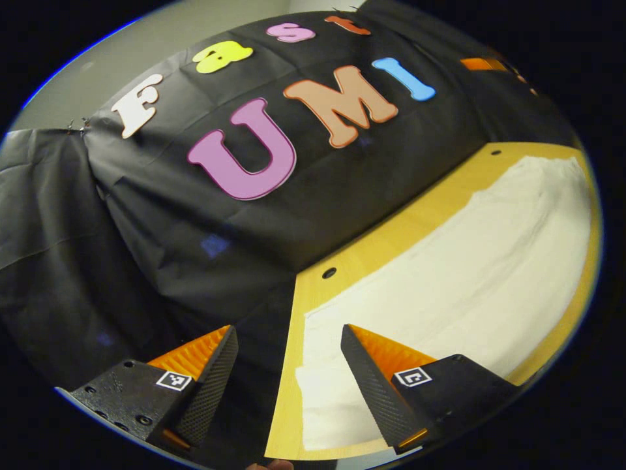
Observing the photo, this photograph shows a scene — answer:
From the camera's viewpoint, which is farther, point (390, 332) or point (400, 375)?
point (390, 332)

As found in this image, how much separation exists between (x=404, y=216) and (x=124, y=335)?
983 mm

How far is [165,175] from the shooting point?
545mm

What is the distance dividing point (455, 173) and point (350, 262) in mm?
589

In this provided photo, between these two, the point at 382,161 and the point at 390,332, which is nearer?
the point at 390,332

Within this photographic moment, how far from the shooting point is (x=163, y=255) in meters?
0.60

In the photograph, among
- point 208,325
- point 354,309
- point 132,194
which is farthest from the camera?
point 208,325

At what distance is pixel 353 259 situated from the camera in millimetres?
633

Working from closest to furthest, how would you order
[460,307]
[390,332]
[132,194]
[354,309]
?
[460,307] → [390,332] → [354,309] → [132,194]

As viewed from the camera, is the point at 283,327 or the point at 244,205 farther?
the point at 283,327

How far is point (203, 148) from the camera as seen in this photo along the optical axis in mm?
544

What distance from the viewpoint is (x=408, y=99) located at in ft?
1.88

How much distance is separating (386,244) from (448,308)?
0.34 m

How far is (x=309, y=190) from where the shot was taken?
649mm

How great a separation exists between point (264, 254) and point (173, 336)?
484mm

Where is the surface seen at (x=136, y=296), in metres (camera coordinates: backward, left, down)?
(-0.480, 0.578, 0.232)

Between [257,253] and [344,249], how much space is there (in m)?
0.31

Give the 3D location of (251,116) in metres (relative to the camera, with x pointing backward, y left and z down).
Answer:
(-0.531, 0.178, -0.421)

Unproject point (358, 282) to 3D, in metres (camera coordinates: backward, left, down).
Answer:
(-0.498, -0.116, 0.134)

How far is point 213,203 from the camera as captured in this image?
61.2 cm

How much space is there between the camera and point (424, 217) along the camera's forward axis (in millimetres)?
575

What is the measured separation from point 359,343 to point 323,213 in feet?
1.95

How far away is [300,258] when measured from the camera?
29.82 inches
